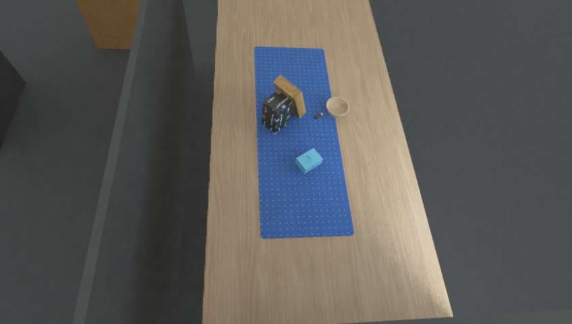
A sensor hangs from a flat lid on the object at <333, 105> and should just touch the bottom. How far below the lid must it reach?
~2.1cm.
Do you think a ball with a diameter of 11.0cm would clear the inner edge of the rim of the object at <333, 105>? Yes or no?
No.
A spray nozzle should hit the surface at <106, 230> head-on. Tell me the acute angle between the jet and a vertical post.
~90°.
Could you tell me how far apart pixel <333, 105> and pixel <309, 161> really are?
~23.6cm.
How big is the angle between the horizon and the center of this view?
~60°.
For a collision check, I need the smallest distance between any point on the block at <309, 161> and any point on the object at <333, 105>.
~14.2cm.
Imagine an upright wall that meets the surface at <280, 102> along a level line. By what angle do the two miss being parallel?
~90°.
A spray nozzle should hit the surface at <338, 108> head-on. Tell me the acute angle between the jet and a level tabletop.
~88°.
